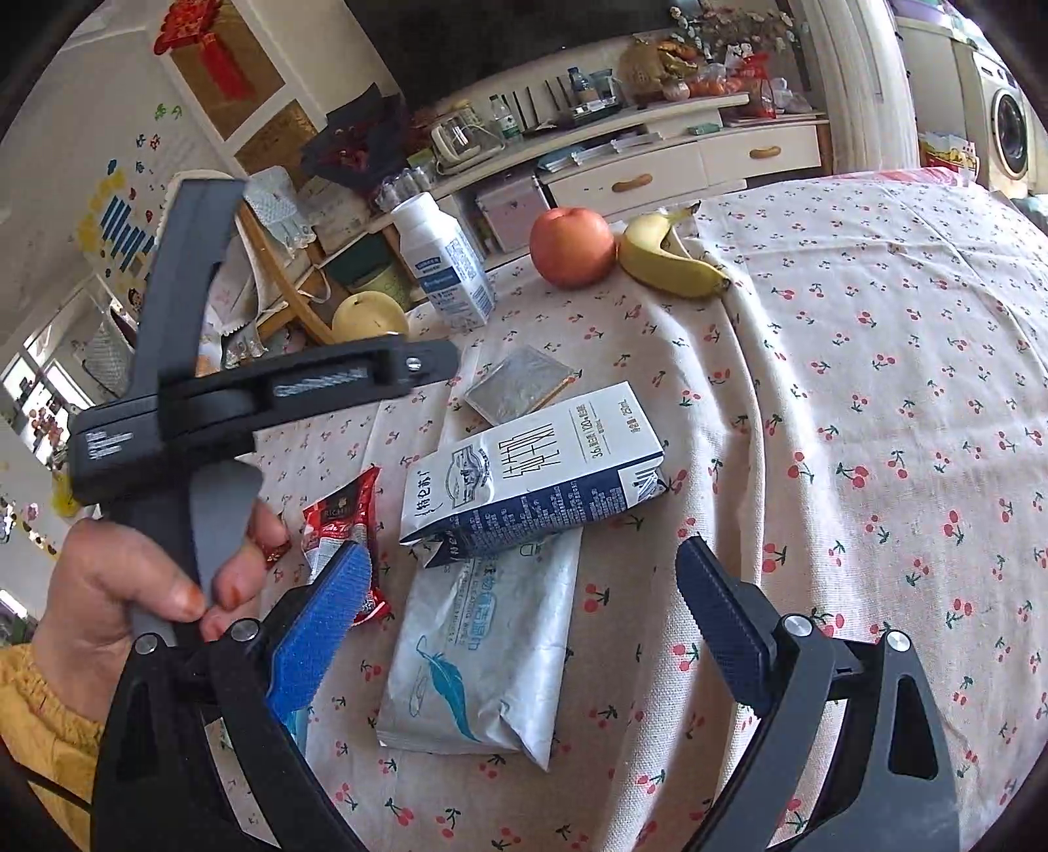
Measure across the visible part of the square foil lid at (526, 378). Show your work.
Real size ≈ 6.8 cm
Endpoints: (483, 418), (552, 356)
Size in the image = sqrt((552 - 483)^2 + (418 - 356)^2) = 93 px
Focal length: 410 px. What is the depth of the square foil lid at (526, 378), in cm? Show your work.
Distance from the camera = focal length * real size / size in the image = 410 * 6.8 / 93 = 30.0 cm
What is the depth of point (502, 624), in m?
0.166
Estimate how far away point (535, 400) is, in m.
0.263
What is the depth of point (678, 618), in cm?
13.4
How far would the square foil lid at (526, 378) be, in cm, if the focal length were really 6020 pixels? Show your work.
Distance from the camera = focal length * real size / size in the image = 6020 * 6.8 / 93 = 440.2 cm
